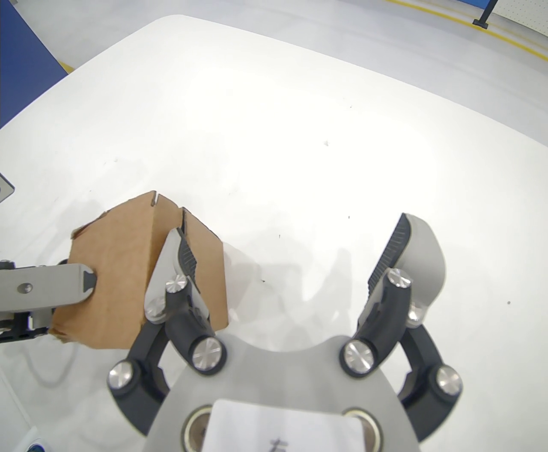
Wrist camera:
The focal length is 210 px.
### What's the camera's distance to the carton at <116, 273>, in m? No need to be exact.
0.11 m from the camera.

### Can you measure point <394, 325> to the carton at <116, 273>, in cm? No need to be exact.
I get 13 cm.

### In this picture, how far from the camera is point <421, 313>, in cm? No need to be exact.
Around 7 cm.

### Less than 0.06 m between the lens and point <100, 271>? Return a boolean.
false

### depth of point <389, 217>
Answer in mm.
Approximately 224 mm.

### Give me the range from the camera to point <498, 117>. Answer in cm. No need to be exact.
The depth is 127 cm.

